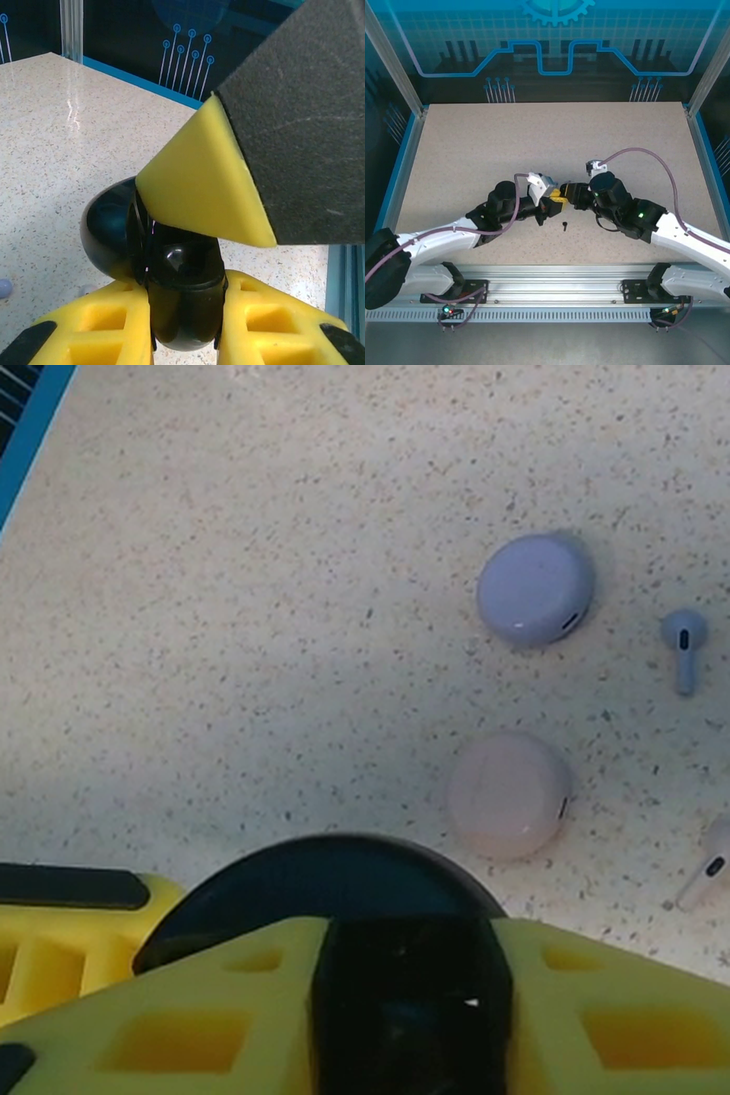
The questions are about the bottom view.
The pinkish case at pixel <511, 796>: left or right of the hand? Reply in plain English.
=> Going by the photo, right.
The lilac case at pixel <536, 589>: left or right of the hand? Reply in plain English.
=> Going by the photo, right.
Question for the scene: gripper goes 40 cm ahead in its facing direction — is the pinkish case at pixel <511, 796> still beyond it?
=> no
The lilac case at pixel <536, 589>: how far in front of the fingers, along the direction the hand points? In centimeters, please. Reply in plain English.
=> It's 24.6 cm.
